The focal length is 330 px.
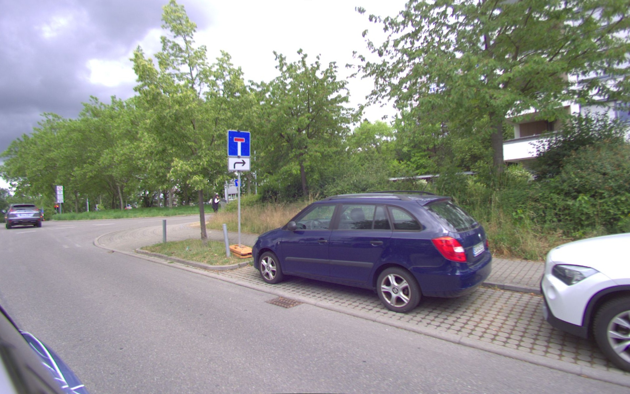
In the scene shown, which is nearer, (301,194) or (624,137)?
(624,137)

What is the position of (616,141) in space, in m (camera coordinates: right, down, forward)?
(6.64, -1.14, 7.10)

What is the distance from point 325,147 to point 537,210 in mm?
7156

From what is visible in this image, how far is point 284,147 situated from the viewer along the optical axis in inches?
537

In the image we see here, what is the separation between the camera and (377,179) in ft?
37.9

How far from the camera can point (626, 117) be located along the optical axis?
282 inches

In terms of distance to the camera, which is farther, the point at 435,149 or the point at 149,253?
the point at 435,149

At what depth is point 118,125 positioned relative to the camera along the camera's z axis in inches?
1490

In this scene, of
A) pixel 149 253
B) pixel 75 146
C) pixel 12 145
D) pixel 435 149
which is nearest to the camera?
pixel 149 253

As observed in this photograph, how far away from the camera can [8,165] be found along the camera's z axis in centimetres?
4850

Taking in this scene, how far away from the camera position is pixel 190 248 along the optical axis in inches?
385

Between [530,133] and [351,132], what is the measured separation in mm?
18343

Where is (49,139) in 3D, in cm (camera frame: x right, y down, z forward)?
(-3359, -709, 4221)

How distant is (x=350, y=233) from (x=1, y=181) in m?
73.4

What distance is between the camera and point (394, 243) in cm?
419

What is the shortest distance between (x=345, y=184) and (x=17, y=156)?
51.5 metres

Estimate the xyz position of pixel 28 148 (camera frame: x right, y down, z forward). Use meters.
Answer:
(-37.25, -6.04, 43.27)

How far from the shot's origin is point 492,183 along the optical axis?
8086 mm

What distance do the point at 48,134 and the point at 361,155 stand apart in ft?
175

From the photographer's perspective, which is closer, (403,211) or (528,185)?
(403,211)

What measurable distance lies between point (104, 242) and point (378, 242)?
1289 centimetres

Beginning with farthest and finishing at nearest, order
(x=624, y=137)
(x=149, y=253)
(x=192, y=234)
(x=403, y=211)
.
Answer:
(x=192, y=234) → (x=149, y=253) → (x=624, y=137) → (x=403, y=211)

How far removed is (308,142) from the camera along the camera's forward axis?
11.3 meters
